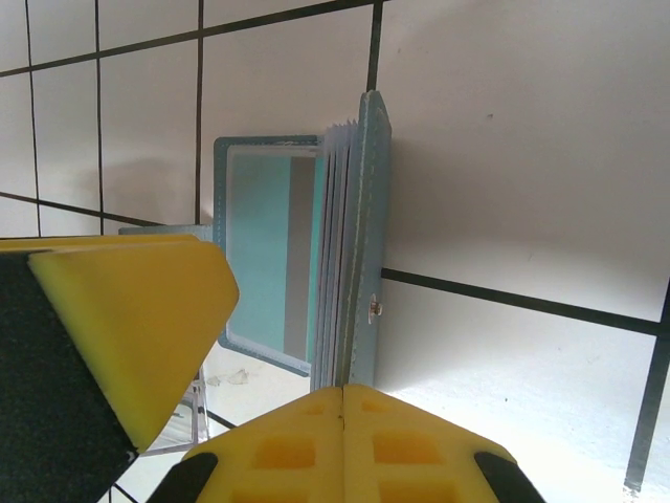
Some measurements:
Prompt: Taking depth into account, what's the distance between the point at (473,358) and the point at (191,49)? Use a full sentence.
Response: A string stretched from the point at (473,358) to the point at (191,49) would measure 19.5 cm.

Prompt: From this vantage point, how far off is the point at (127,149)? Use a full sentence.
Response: Measured from the camera, the point at (127,149) is 24.9 cm away.

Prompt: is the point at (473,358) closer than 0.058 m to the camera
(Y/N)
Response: N.

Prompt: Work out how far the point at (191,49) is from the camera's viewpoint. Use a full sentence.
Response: The point at (191,49) lies at roughly 20.7 cm from the camera.

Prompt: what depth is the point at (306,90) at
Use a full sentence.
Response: In camera coordinates, the point at (306,90) has a depth of 17.0 cm.

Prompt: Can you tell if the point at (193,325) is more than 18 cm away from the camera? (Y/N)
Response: N.

